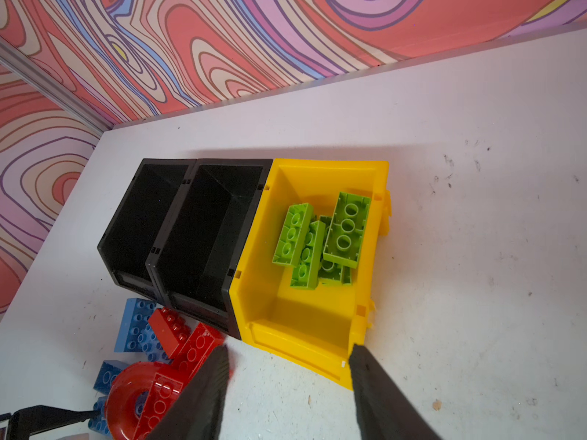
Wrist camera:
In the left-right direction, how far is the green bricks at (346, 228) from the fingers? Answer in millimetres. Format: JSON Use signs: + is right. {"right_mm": 53}
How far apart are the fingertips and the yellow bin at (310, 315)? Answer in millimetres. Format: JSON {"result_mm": 183}
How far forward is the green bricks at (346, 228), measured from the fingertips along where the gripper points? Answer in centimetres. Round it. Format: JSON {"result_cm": 15}
